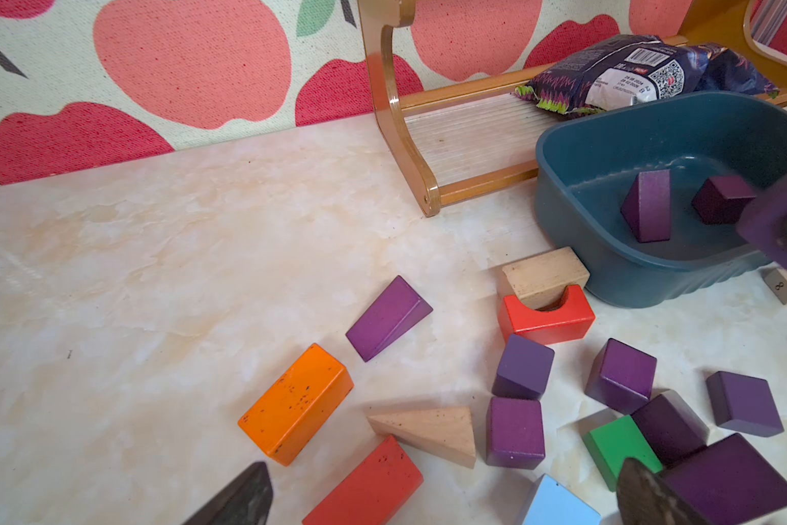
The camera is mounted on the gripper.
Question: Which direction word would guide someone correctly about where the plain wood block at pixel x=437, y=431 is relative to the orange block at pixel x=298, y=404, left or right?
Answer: Right

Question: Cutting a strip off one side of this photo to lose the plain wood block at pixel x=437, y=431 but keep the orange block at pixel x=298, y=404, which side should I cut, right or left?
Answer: Right

